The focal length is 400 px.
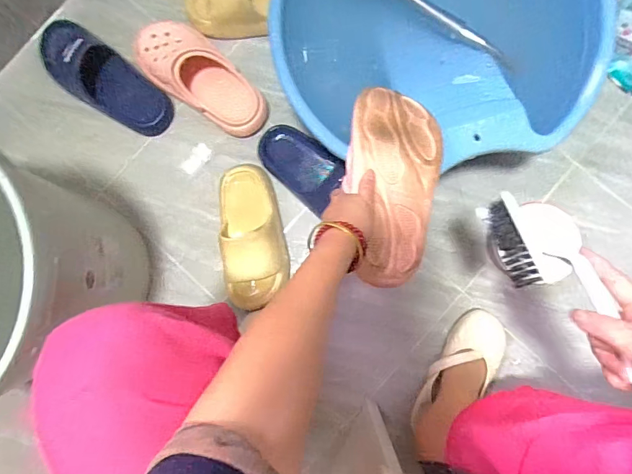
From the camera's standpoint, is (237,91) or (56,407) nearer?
(56,407)

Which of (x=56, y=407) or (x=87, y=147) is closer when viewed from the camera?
(x=56, y=407)

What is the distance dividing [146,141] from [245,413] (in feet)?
2.097

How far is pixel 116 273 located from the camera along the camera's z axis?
610mm

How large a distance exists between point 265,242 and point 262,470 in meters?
0.473

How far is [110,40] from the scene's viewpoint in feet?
2.559

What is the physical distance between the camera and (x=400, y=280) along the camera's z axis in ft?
1.499

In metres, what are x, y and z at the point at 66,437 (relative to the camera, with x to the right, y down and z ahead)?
(-0.148, 0.118, 0.234)

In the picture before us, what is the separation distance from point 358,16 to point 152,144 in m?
0.431

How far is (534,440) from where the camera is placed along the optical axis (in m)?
0.494

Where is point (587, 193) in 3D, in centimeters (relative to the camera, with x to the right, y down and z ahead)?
(49.6, -7.9, 72.2)

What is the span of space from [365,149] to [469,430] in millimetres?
412

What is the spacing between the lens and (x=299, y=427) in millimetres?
271

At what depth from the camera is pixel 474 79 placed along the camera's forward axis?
60.0cm

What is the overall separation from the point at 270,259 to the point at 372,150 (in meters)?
0.283

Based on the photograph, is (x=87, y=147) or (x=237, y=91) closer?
(x=237, y=91)

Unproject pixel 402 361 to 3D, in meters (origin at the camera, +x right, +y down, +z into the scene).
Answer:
(0.153, 0.218, 0.695)

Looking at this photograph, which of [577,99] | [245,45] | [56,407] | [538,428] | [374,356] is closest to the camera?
[56,407]

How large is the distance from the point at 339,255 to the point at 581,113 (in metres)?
0.432

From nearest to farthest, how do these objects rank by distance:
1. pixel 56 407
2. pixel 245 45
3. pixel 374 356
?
pixel 56 407, pixel 374 356, pixel 245 45

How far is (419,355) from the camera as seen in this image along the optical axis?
2.292ft

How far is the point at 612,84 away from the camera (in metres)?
0.729

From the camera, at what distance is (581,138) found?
2.376ft
